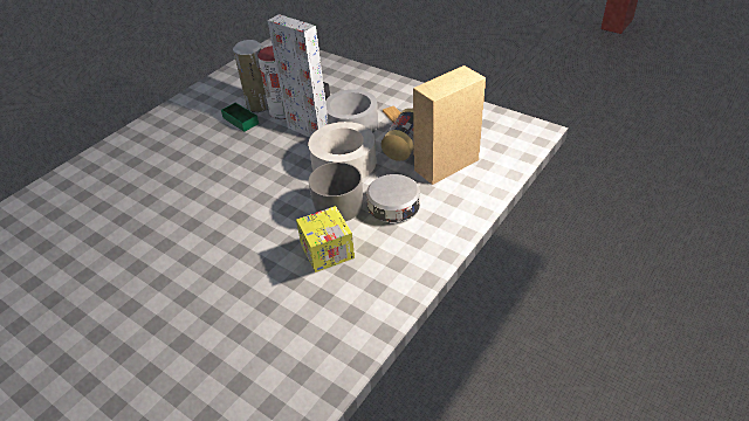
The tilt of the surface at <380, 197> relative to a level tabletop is 1°.
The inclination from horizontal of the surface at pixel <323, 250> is 90°.
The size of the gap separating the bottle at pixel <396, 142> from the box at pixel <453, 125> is 18 millimetres.
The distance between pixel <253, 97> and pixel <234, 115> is 57 millimetres.
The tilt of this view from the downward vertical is 47°.
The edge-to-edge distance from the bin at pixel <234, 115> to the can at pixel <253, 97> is 13 millimetres.
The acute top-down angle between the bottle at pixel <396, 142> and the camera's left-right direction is 66°.
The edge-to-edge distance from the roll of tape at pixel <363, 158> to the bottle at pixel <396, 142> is 11 millimetres.
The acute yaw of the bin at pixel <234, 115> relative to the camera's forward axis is 42°.
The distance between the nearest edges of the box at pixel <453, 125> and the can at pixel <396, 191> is 39 millimetres.
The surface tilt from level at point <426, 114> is 90°.
